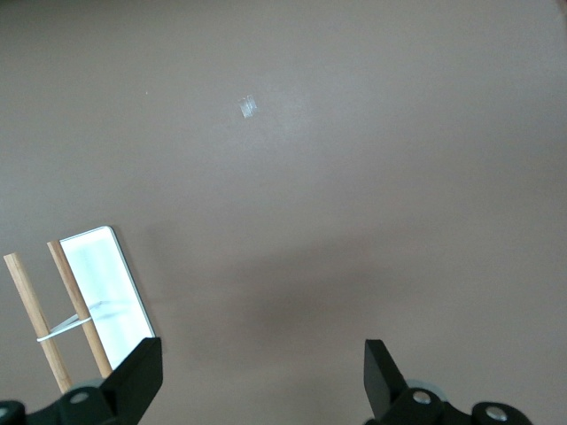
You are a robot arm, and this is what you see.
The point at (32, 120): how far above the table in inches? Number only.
0

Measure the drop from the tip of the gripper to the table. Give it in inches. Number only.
16

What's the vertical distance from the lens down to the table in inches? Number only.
22

